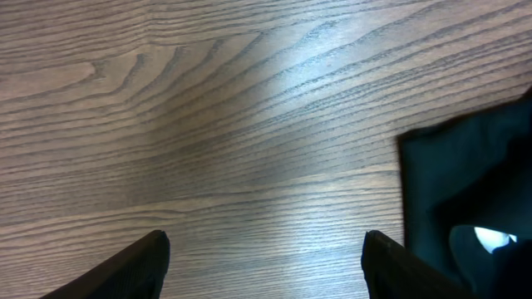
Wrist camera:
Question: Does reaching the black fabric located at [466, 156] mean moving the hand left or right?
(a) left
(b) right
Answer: (b) right

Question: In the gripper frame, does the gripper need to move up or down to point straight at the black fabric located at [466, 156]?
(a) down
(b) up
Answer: (a) down

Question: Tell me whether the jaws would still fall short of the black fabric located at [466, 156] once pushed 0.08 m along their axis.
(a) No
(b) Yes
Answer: (b) Yes

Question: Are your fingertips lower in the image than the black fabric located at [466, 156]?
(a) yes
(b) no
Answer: (a) yes

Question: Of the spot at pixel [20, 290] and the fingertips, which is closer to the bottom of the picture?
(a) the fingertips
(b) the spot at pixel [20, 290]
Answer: (b) the spot at pixel [20, 290]

